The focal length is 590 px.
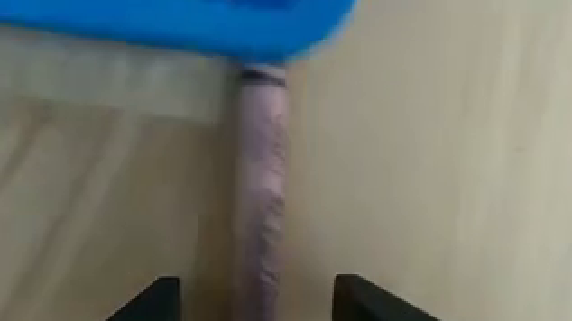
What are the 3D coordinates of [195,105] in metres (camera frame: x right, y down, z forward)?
(-0.017, -0.010, 0.109)

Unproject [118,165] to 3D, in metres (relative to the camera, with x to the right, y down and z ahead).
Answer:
(-0.031, 0.001, 0.106)

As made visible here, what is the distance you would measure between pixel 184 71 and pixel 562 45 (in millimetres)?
74

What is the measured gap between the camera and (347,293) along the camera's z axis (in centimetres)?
10.0

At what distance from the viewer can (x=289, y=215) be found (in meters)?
0.111

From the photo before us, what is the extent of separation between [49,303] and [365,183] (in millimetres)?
64

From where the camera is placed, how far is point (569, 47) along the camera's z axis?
123 mm

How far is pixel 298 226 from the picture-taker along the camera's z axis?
11.2 cm

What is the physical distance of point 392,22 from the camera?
11.7cm

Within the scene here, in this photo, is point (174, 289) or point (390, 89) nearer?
point (174, 289)

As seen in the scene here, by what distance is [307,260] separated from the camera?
0.112 m

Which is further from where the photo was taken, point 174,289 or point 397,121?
point 397,121

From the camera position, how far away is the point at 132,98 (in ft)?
0.351

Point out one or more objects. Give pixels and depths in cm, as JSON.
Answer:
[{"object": "maroon crayon", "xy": [258, 193], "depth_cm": 11.0}]

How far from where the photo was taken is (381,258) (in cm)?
11.4

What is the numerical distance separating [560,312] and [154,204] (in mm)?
82
